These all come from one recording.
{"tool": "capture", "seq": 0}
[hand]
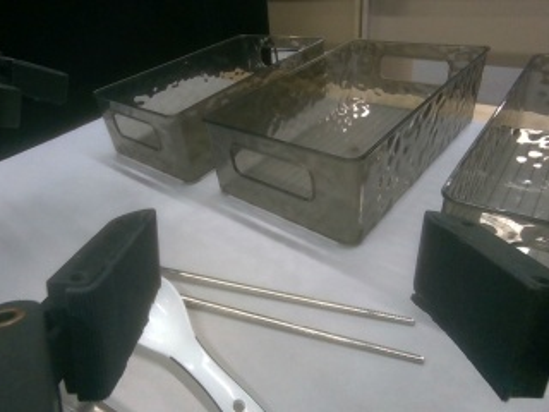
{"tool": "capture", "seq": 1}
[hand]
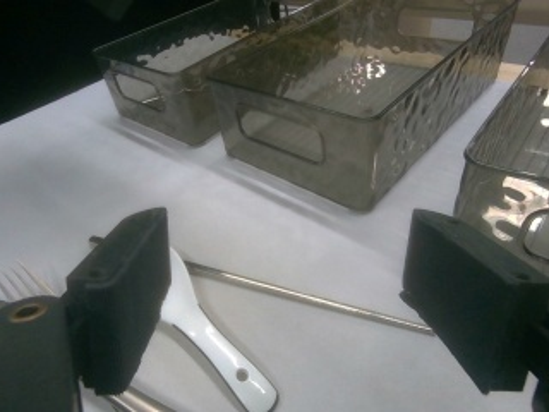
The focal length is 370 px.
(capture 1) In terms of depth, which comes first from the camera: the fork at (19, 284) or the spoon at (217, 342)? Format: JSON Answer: {"answer": "spoon"}
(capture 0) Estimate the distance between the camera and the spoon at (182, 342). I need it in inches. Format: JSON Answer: {"answer_in": 8.6}
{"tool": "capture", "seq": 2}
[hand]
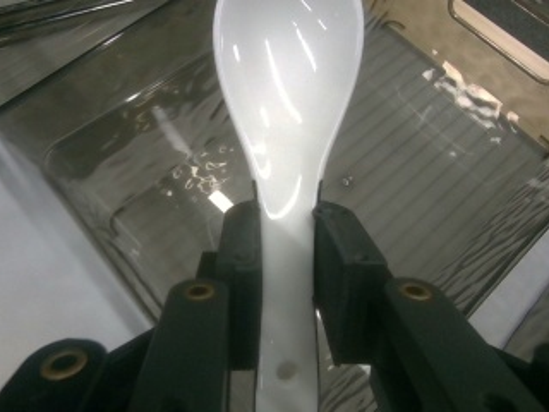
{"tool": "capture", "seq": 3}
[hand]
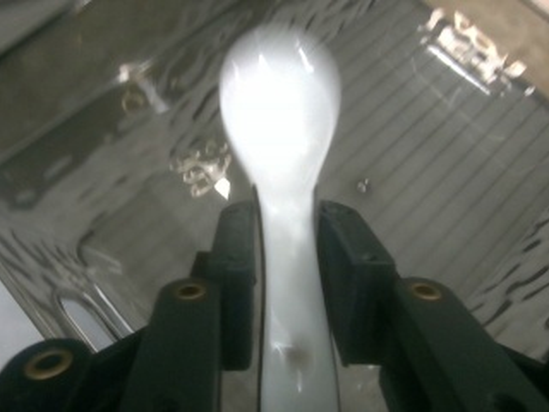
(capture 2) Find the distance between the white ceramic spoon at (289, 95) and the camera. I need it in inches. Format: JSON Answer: {"answer_in": 3.5}
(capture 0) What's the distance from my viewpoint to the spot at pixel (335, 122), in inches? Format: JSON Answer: {"answer_in": 17.7}
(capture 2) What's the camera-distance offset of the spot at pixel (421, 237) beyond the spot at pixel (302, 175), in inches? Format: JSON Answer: {"answer_in": 5.6}
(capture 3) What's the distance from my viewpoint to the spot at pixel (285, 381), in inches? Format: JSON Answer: {"answer_in": 3.2}
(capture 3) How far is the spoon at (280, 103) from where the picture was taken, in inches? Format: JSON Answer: {"answer_in": 3.5}
